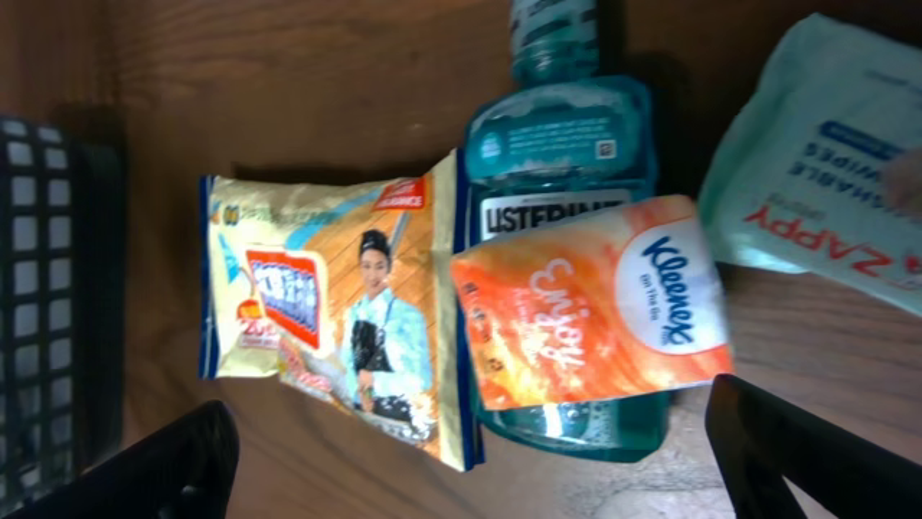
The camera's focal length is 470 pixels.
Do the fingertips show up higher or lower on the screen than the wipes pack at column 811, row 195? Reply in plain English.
The fingertips are lower in the frame.
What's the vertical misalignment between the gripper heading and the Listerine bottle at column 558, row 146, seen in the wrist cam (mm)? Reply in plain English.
Measured in the wrist cam image, the Listerine bottle at column 558, row 146's vertical distance from the end effector's aim line is 40 mm up.
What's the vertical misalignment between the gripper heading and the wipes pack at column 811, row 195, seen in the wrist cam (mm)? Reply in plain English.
Measured in the wrist cam image, the wipes pack at column 811, row 195's vertical distance from the end effector's aim line is 36 mm up.
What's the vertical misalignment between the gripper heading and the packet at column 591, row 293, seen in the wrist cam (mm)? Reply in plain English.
Measured in the wrist cam image, the packet at column 591, row 293's vertical distance from the end effector's aim line is 9 mm up.
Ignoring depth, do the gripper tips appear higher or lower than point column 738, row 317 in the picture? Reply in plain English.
In the picture, the gripper tips appear lower than point column 738, row 317.
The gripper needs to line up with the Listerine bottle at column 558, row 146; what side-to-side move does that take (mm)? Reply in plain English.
Centering the tool tip on the Listerine bottle at column 558, row 146 calls for a sideways translation of 33 mm right.
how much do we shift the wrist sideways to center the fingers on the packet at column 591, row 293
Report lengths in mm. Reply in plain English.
To line the gripper up with the packet at column 591, row 293, it needs to move 37 mm right.
